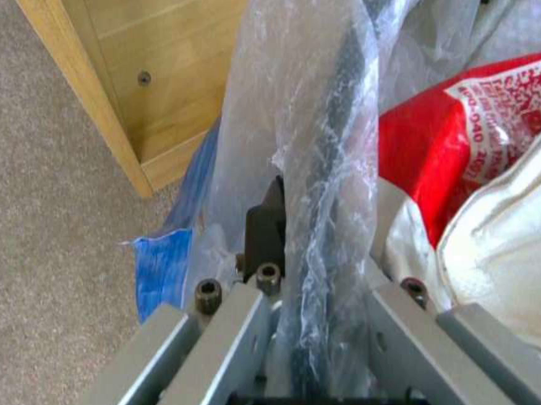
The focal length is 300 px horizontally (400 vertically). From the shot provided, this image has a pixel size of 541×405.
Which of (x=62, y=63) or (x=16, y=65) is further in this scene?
(x=16, y=65)

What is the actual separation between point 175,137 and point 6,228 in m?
0.224

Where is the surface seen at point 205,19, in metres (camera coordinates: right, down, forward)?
(-0.080, -0.169, 0.368)

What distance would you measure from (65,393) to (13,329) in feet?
0.262

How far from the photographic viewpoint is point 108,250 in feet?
1.192

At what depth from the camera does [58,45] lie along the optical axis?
0.147 metres

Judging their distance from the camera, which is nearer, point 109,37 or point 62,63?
point 62,63

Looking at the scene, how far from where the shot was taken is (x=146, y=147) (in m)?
0.313

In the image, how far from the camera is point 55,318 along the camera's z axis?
33.9 centimetres

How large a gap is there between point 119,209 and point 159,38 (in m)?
0.165

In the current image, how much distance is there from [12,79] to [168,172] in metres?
0.230

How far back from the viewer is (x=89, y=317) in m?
0.347

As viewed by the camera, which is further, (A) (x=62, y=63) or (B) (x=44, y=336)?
(B) (x=44, y=336)

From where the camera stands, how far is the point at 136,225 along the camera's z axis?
37.5 centimetres

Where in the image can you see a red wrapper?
(453, 145)

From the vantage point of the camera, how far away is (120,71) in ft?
1.060

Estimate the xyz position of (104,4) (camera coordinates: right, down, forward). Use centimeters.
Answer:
(-19.1, -17.1, 33.6)

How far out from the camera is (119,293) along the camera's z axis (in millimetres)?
358
